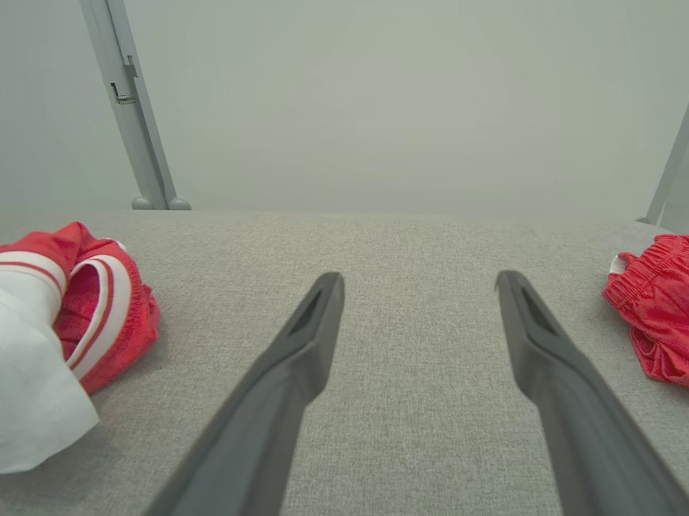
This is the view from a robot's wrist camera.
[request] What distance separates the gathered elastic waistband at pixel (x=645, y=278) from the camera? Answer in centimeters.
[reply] Roughly 23.5 centimeters
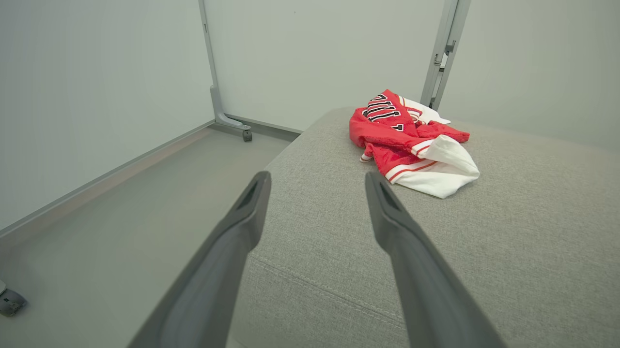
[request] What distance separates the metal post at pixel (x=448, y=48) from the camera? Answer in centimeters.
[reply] Roughly 69.4 centimeters
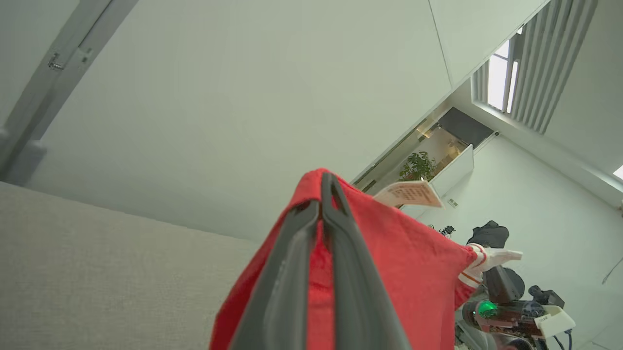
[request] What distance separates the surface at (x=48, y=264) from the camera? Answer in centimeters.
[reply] Roughly 24.1 centimeters
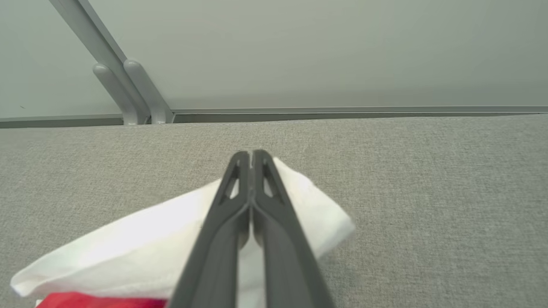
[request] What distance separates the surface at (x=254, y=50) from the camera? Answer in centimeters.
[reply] Roughly 48.2 centimeters
